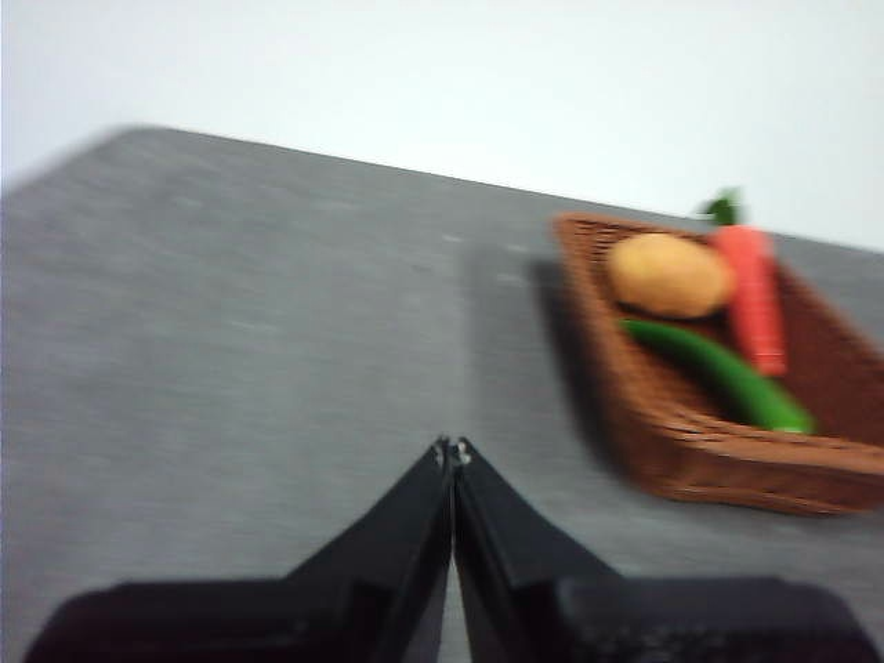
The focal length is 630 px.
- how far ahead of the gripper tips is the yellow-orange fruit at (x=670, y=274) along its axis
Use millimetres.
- 332 mm
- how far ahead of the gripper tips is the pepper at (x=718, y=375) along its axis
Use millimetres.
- 237 mm
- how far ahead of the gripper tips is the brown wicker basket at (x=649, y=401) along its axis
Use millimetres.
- 145 mm
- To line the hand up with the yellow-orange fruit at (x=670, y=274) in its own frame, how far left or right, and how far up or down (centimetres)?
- right 16.0 cm, then down 5.0 cm
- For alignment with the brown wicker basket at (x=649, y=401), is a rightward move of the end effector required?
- yes
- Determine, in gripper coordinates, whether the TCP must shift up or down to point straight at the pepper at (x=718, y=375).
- down
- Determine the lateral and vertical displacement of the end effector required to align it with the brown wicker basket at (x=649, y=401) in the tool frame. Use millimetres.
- right 91 mm, then down 59 mm
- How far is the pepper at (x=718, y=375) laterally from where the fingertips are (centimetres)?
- right 16.3 cm
